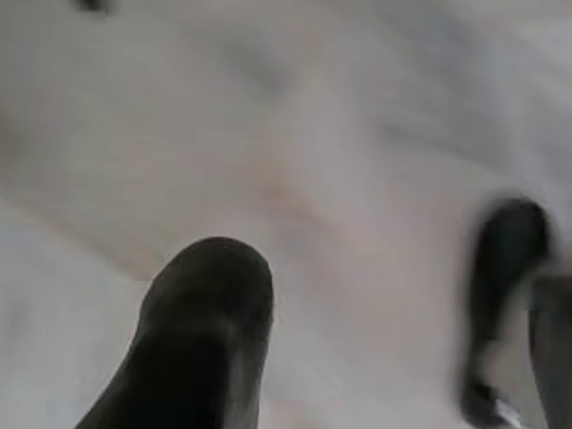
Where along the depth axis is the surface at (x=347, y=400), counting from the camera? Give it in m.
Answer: 0.628
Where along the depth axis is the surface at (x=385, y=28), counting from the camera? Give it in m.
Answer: 0.618
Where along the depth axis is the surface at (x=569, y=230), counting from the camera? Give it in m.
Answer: 0.603
